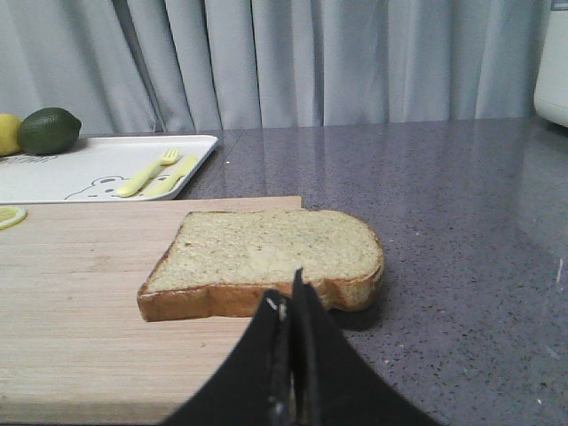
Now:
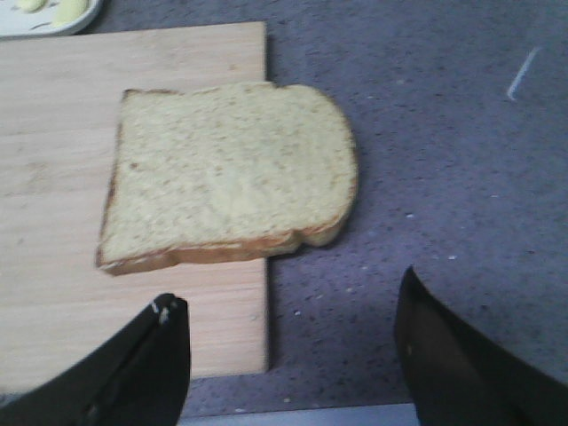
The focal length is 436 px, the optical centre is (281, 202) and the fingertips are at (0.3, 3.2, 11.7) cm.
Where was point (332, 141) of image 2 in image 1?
[359, 236]
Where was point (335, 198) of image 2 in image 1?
[363, 265]
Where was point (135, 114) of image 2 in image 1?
[195, 221]
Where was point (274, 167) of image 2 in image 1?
[308, 247]
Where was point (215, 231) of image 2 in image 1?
[251, 278]
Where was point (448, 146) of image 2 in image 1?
[469, 270]
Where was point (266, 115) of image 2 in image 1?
[302, 223]
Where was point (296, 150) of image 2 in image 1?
[327, 240]
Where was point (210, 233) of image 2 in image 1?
[247, 279]
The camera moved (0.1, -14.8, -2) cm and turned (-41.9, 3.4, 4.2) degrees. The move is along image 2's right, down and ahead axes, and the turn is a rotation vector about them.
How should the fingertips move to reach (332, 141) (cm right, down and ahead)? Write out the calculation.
In image 1: (359, 236)
Lens distortion: small
Corrected for the turn = (359, 236) rotated by (41.9, -3.4, -4.2) degrees = (337, -137)
Disparity in y = -137 − 141 = -278 px
Pixels from centre = -137 − 202 = -339 px
Depth = (focal length × move down − pixels from centre × move ahead) / disparity = (436 × (-14.8) − (-339) × (-2)) / (-278) = (-6452.8 − 678) / (-278) = -7130.8 / (-278) = 25.7 cm
Right of the camera = (x − centre x) × depth / focal length = (332 − 281) × 25.7 / 436 = 3.0 cm
Down from the camera = (y − centre y) × depth / focal length = (141 − 202) × 25.7 / 436 = -3.6 cm
From the fingertips = (right, down, depth) − fingertips = (3.0, -3.6, 25.7) − (0.3, 3.2, 11.7) = (2.7, -6.8, 14.0) cm
Would the fingertips close on that exact spot? no
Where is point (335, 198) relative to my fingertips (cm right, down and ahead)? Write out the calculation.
In image 1: (363, 265)
Lens distortion: small
Corrected for the turn = (363, 265) rotated by (41.9, -3.4, -4.2) degrees = (340, -94)
Disparity in y = -94 − 198 = -292 px
Pixels from centre = -94 − 202 = -296 px
Depth = (focal length × move down − pixels from centre × move ahead) / disparity = (436 × (-14.8) − (-296) × (-2)) / (-292) = (-6452.8 − 592) / (-292) = -7044.8 / (-292) = 24.1 cm
Right of the camera = (x − centre x) × depth / focal length = (335 − 281) × 24.1 / 436 = 3.0 cm
Down from the camera = (y − centre y) × depth / focal length = (198 − 202) × 24.1 / 436 = -0.2 cm
From the fingertips = (right, down, depth) − fingertips = (3.0, -0.2, 24.1) − (0.3, 3.2, 11.7) = (2.7, -3.4, 12.4) cm
Would the fingertips close on that exact spot? no
